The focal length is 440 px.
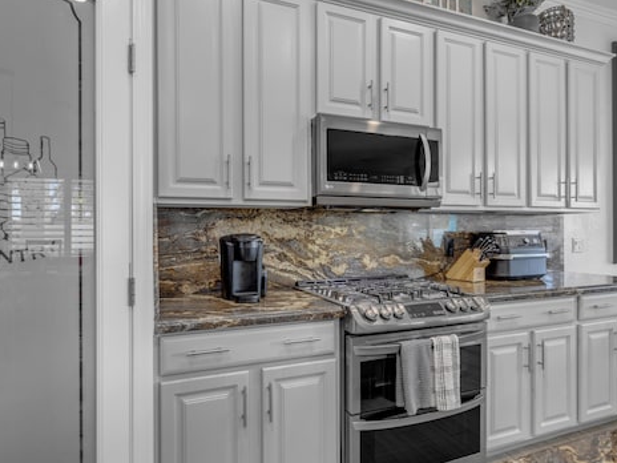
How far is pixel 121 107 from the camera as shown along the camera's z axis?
1542 mm

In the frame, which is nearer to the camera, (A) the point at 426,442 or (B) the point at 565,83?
(A) the point at 426,442

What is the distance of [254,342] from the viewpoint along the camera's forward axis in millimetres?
1841

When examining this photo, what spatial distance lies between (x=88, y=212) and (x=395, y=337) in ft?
4.49

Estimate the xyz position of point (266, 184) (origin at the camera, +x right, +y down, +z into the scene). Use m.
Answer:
(-0.21, -0.24, 2.22)

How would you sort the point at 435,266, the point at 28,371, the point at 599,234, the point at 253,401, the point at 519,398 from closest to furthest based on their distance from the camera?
the point at 28,371
the point at 253,401
the point at 519,398
the point at 435,266
the point at 599,234

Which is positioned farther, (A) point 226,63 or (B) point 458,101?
(B) point 458,101

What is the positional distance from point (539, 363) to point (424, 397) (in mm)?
933

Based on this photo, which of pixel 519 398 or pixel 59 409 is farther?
pixel 519 398

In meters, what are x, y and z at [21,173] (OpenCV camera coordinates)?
(-0.83, -0.17, 1.27)

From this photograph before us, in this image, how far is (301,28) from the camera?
7.50 feet

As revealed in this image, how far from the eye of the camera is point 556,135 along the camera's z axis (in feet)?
10.1

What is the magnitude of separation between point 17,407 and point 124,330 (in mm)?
382

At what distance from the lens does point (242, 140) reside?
2.16m

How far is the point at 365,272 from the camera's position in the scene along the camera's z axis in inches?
112

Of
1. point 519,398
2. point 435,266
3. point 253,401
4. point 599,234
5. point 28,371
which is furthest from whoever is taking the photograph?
point 599,234

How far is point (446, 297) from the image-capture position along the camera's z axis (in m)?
2.24

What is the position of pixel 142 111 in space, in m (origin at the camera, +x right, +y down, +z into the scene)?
(-0.61, -0.44, 1.62)

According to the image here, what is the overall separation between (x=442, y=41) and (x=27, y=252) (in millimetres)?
2427

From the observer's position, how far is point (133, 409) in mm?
1593

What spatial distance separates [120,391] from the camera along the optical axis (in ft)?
5.06

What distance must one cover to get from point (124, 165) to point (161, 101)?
1.85 ft

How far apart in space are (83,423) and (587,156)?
3466 mm
